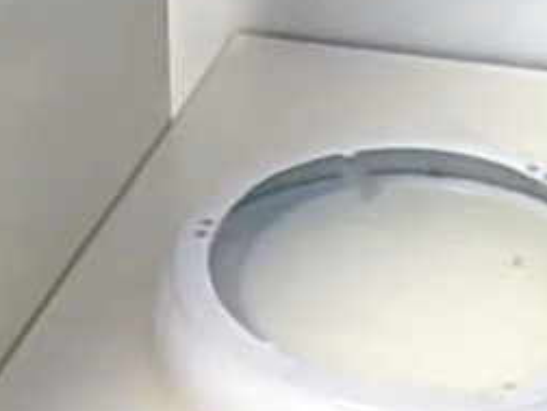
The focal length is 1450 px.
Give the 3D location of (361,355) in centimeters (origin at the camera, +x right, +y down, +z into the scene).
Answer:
(3.5, 6.0, 58.0)

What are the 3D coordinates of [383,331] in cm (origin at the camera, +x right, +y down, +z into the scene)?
(4.5, 5.1, 59.6)

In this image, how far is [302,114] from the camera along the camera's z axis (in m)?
0.76

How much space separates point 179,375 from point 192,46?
339 millimetres

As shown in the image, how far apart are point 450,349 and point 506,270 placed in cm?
6.0

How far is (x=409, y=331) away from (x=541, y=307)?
0.06 meters

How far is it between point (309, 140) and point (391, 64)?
0.248ft

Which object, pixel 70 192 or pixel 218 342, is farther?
pixel 70 192

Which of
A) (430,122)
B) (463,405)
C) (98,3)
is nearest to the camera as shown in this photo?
(463,405)

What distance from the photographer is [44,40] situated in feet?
1.85

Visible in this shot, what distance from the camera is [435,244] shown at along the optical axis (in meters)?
0.65

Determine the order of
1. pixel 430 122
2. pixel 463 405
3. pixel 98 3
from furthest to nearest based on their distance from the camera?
pixel 430 122, pixel 98 3, pixel 463 405

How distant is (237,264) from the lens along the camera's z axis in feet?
2.08

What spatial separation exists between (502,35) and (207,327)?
0.32m

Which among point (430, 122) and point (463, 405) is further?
point (430, 122)

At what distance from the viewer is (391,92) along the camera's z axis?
30.46 inches

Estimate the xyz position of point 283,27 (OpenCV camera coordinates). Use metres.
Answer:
(0.005, -0.099, 0.810)

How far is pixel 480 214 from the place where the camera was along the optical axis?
0.66 meters

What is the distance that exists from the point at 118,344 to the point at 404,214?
0.16 metres

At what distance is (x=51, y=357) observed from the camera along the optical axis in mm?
581

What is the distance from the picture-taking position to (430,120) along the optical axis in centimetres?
75.3

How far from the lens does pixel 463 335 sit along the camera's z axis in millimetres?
592
